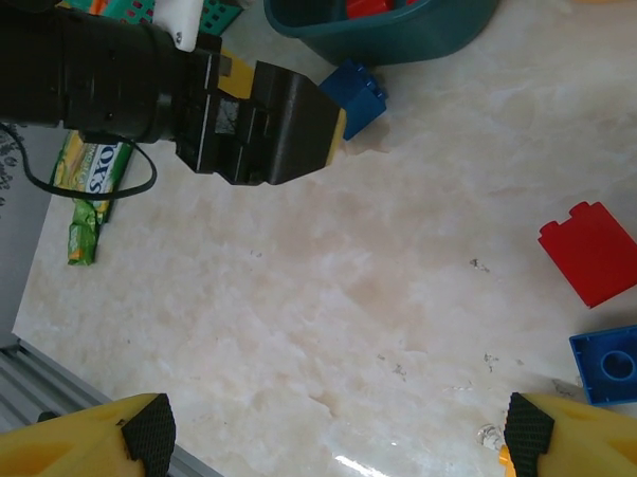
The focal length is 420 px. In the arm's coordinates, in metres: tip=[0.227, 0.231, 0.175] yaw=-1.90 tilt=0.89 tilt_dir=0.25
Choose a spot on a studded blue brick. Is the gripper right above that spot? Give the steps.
Studded blue brick: pixel (619, 365)
Spot straight below the gripper: (508, 384)
Gap right in the image ≈ 0.053 m
Gap up in the image ≈ 0.010 m
Image right, in the arm's axes = (cos(yaw), sin(yaw)) = (cos(-1.90), sin(-1.90)) = (-0.323, -0.946)
Image up, in the arm's axes = (-sin(yaw), cos(yaw)) = (0.946, -0.323)
Move = gap right × image right + gap up × image up = 0.053 × (-0.323, -0.946) + 0.010 × (0.946, -0.323) = (-0.008, -0.053) m
New position = tip + move = (0.227, 0.231) + (-0.008, -0.053) = (0.219, 0.178) m
Distance to move = √((-0.008)² + (-0.053)²) = 0.054 m
Lined up (within 0.02 m)? 0.054 ≥ 0.02, so no
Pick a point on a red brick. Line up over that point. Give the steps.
Red brick: pixel (596, 253)
Spot straight below the gripper: (508, 384)
Gap right in the image ≈ 0.050 m
Gap up in the image ≈ 0.060 m
Image right, in the arm's axes = (cos(yaw), sin(yaw)) = (cos(-1.90), sin(-1.90)) = (-0.323, -0.946)
Image up, in the arm's axes = (-sin(yaw), cos(yaw)) = (0.946, -0.323)
Move = gap right × image right + gap up × image up = 0.050 × (-0.323, -0.946) + 0.060 × (0.946, -0.323) = (0.041, -0.067) m
New position = tip + move = (0.227, 0.231) + (0.041, -0.067) = (0.268, 0.164) m
Distance to move = √(0.041² + (-0.067)²) = 0.079 m
Lined up before moving (within 0.02 m)? 0.079 ≥ 0.02, so no
